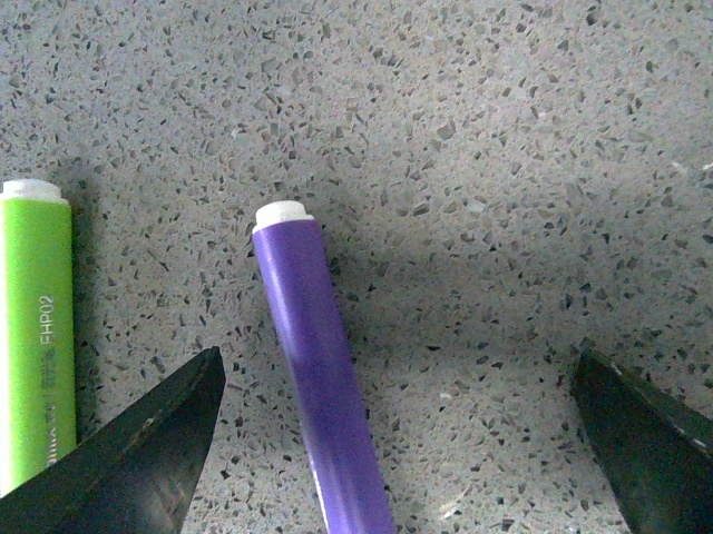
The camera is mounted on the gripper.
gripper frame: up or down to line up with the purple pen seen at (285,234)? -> Up
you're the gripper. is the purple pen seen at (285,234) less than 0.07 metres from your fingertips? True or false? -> True
